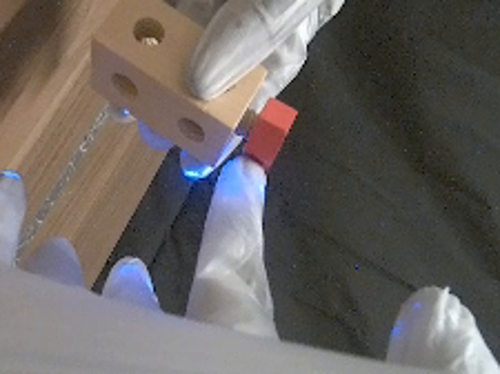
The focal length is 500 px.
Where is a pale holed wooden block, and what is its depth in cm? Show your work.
Position in the image: (147, 36)
Edge pixels: (101, 28), (241, 122)
Size in pixels = √((241 − 101)² + (122 − 28)²) = 169 px
Real size ≈ 6.3 cm
Distance from the camera = focal length × real size ÷ size in pixels = 500 × 6.3 ÷ 169 = 18.6 cm
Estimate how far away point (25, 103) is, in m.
0.296
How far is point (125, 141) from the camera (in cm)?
49.4
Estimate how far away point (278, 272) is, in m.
0.658
